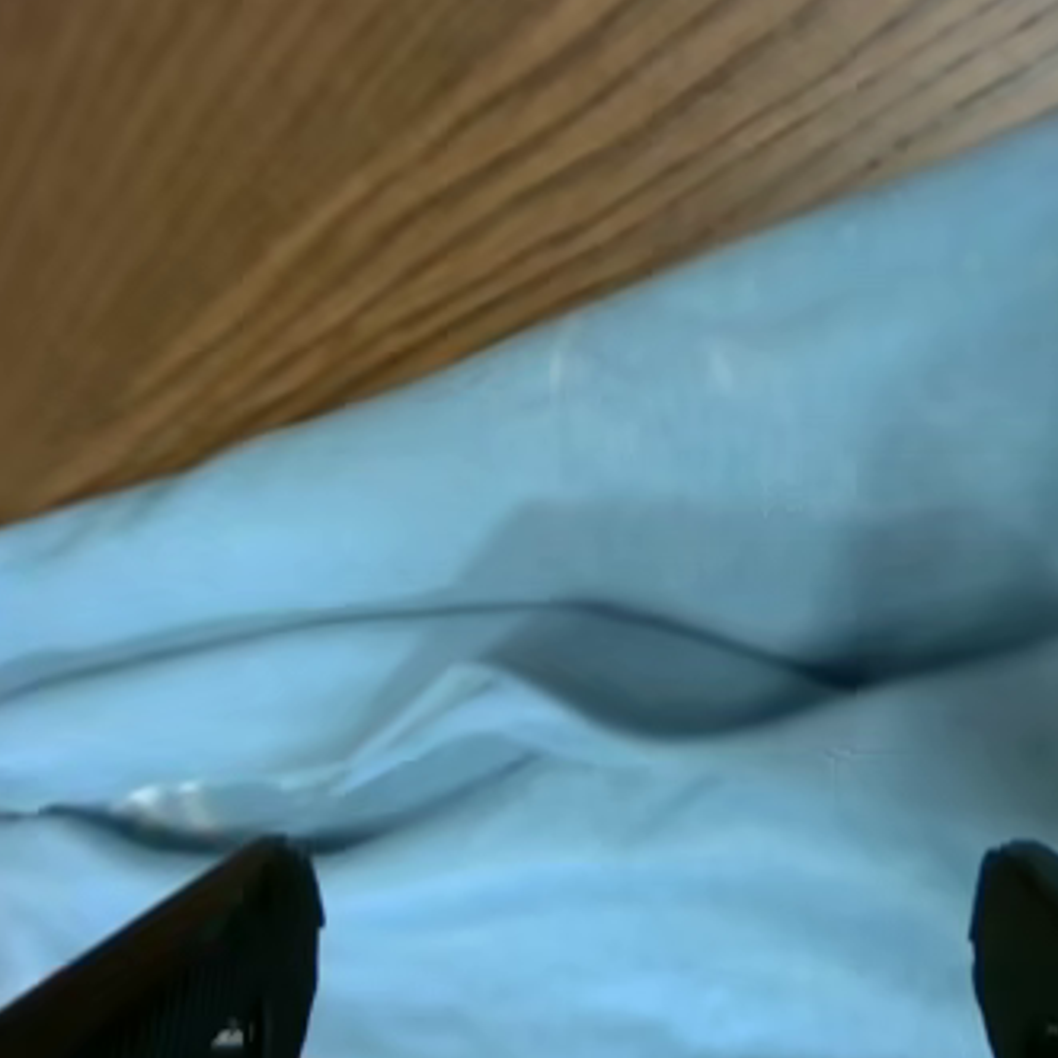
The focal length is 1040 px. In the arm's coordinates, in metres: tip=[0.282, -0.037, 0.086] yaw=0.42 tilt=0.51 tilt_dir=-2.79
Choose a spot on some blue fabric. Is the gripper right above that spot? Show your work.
Blue fabric: at (995, 522)
Going straight down, the gripper lands at: (930, 526)
Offset right in the picture ≈ 0.010 m
Offset up in the picture ≈ 0.003 m
Picture right, in the arm's axes = (cos(yaw), sin(yaw)) = (cos(0.42), sin(0.42)) = (0.913, 0.408)
Picture up, in the arm's axes = (-sin(yaw), cos(yaw)) = (-0.408, 0.913)
Move = offset right * picture right + offset up * picture up = 0.010 * (0.913, 0.408) + 0.003 * (-0.408, 0.913) = (0.008, 0.007) m
Goal = tip + move = (0.282, -0.037) + (0.008, 0.007) = (0.290, -0.030) m
Distance to move = sqrt(0.008^2 + 0.007^2) = 0.011 m
Lined up (within 0.02 m)? 0.011 < 0.02, so yes
